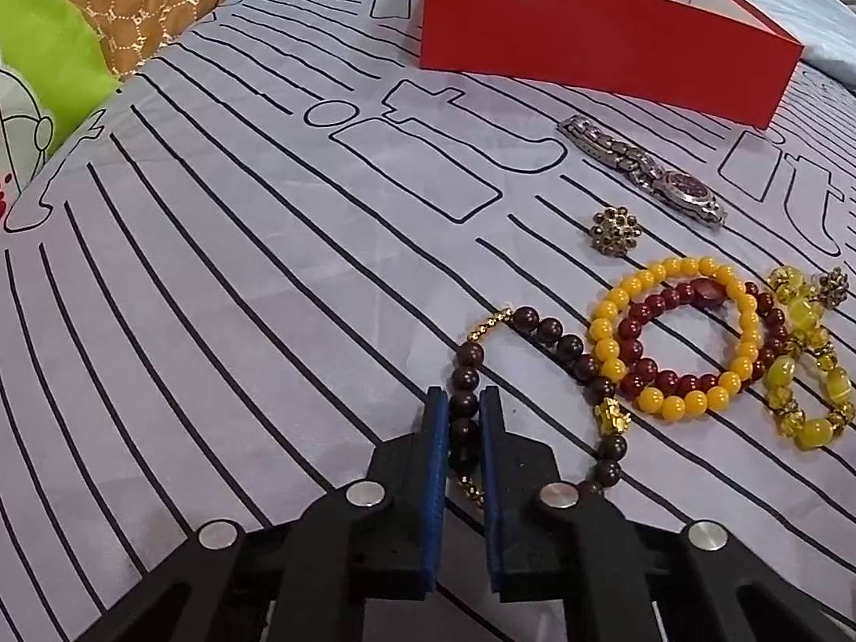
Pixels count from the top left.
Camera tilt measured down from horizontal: 56 deg
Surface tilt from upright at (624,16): 1 deg
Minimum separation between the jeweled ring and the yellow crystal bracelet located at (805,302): 6 cm
